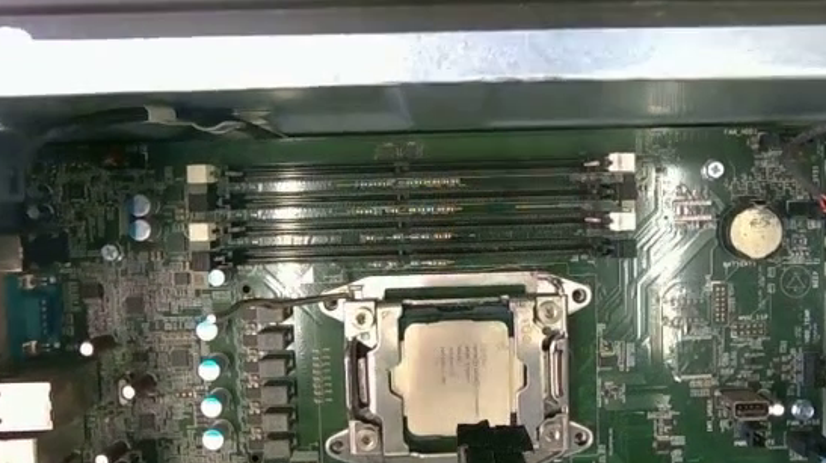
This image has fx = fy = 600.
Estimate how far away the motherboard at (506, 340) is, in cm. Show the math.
Actual size ~ 30.8 cm
Edges: (10, 363), (821, 326)
Size in the image = sqrt((821 - 10)**2 + (363 - 326)**2) = 812 px
Depth = focal length * actual size / size in the image = 600 * 30.8 / 812 = 22.8 cm
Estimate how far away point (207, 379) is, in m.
0.223
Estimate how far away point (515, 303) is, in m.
0.224
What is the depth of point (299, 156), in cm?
22.6
